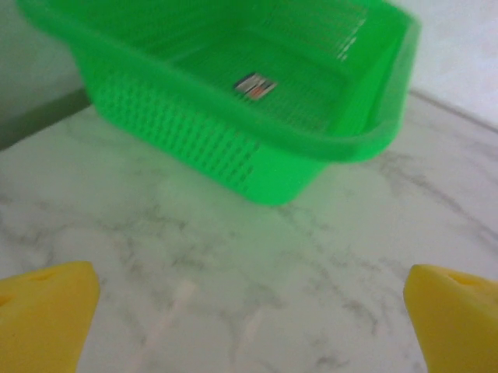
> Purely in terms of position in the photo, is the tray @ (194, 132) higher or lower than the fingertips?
Higher.
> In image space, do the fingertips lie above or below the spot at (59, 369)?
Above.
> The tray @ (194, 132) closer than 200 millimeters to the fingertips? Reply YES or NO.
YES.
